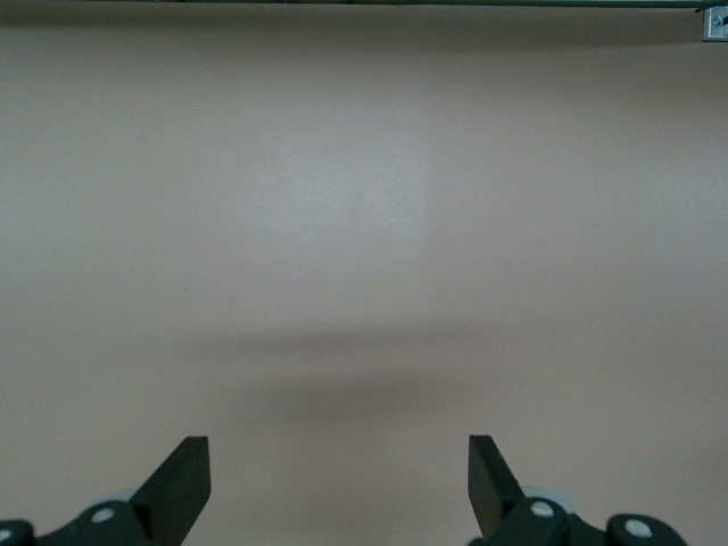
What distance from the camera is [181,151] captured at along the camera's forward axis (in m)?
0.569

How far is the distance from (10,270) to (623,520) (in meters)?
0.705

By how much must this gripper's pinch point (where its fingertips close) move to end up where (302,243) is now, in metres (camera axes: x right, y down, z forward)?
(-0.076, -0.107, 0.419)

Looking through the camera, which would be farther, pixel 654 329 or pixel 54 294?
pixel 654 329

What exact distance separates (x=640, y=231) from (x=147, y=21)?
710 mm

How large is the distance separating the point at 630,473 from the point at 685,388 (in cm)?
14.4

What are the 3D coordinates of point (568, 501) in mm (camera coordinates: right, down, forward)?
(284, 315, 618)

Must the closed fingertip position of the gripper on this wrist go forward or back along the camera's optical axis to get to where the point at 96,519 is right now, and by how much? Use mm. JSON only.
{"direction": "back", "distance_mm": 63}

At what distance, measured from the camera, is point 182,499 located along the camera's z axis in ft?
0.424

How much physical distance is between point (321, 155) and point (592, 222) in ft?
1.237

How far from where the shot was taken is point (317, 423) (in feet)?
1.962

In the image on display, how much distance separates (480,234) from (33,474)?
26.73 inches

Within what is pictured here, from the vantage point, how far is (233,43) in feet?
1.849

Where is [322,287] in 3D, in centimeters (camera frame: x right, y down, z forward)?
(-6.0, 1.2, 58.7)

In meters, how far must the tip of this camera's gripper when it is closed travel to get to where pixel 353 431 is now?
0.461

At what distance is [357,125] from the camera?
57.7 centimetres

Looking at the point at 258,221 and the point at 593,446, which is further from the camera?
the point at 593,446

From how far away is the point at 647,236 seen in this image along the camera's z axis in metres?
0.603

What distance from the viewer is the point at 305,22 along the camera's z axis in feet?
1.855

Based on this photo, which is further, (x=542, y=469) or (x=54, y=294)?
(x=542, y=469)

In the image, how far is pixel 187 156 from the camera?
1.869 ft

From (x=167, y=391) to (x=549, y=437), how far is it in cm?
52.8

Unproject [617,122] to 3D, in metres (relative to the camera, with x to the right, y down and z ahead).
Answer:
(0.338, -0.211, 0.591)

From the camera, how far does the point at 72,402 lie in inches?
22.91

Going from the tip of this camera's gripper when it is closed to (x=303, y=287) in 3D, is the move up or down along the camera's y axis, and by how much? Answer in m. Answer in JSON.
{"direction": "up", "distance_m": 0.050}
